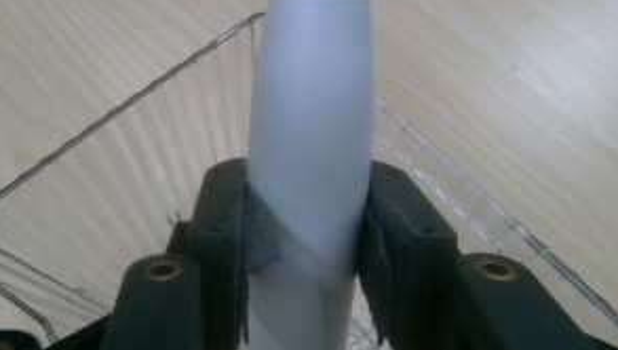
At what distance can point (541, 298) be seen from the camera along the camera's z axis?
0.067 m

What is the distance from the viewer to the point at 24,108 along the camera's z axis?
0.224 meters

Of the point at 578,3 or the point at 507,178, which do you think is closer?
the point at 507,178

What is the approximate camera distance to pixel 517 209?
23.1 cm

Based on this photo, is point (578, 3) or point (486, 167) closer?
point (486, 167)

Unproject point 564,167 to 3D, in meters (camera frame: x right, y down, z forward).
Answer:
(0.127, -0.004, 0.245)

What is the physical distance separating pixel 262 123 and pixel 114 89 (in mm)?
183

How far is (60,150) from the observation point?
0.698 ft

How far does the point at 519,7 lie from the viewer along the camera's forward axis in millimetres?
296

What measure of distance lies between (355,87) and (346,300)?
0.045 metres

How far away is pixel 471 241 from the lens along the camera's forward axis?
8.69 inches

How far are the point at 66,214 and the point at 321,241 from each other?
0.162m

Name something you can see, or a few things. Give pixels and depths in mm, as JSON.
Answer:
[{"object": "white electric toothbrush", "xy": [313, 123], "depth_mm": 81}]

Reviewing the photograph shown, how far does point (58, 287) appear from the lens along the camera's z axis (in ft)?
0.615

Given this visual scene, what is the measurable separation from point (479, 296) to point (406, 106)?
0.194 m

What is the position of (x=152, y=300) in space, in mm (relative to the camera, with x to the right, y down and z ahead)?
(-21, 17, 61)

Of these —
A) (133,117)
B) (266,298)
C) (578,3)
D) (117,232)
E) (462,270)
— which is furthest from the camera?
(578,3)

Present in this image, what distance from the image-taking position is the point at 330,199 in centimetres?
8.6
